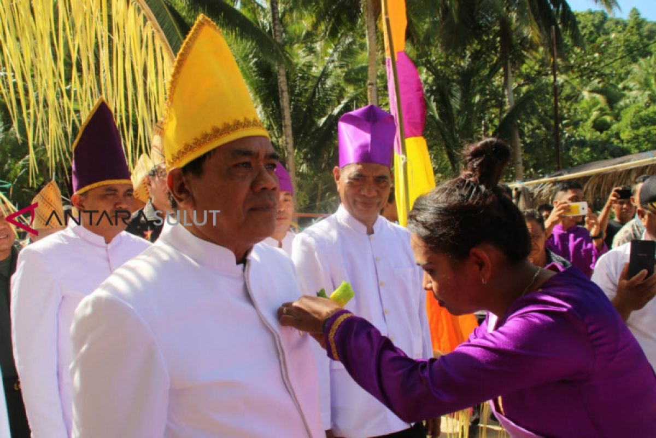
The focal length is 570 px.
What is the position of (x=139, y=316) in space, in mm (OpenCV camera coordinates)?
(-463, 238, 1392)

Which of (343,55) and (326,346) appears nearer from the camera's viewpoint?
(326,346)

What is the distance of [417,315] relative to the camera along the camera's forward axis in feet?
9.92

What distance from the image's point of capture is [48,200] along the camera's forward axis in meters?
4.42

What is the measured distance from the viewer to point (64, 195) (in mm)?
13391

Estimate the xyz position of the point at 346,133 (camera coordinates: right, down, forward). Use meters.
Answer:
(0.11, -0.50, 3.31)

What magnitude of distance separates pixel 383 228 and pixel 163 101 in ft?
4.36

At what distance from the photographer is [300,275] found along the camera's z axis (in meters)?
2.79

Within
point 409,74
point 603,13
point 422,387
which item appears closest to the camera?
point 422,387

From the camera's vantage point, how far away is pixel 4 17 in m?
2.10

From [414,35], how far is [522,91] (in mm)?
7848

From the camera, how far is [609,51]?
27531 millimetres

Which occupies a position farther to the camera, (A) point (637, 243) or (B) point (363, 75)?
(B) point (363, 75)

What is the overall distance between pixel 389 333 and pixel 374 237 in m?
0.52

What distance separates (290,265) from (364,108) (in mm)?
1617

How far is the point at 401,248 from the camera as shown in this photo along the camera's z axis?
3.11 m

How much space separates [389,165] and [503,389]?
1.74 m

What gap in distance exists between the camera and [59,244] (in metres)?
2.81

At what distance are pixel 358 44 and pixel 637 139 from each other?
35.9 feet

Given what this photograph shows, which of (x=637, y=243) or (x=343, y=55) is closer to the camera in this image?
(x=637, y=243)

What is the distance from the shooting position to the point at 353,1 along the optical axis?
15852mm

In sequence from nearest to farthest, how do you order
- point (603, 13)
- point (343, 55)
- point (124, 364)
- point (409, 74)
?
point (124, 364) < point (409, 74) < point (343, 55) < point (603, 13)

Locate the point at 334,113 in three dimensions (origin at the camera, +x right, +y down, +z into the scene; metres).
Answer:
(0.22, -3.66, 19.69)
